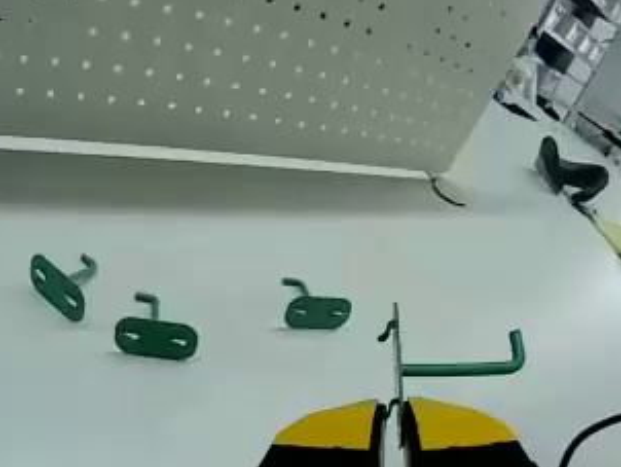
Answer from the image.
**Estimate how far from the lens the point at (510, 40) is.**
roughly 43.2 centimeters

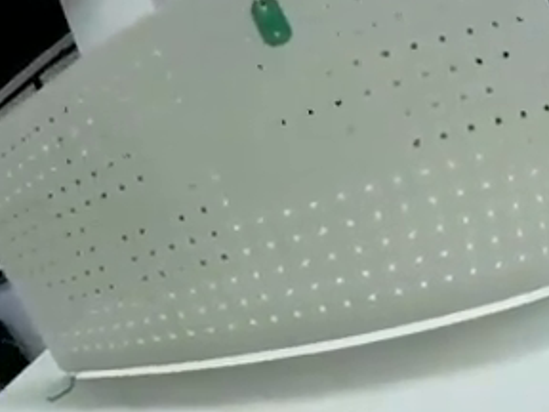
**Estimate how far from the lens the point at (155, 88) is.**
roughly 35.3 centimeters

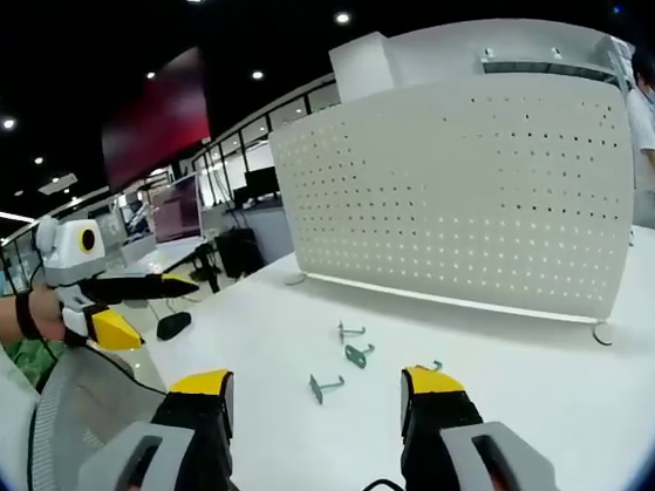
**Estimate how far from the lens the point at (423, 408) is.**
roughly 6.5 centimeters

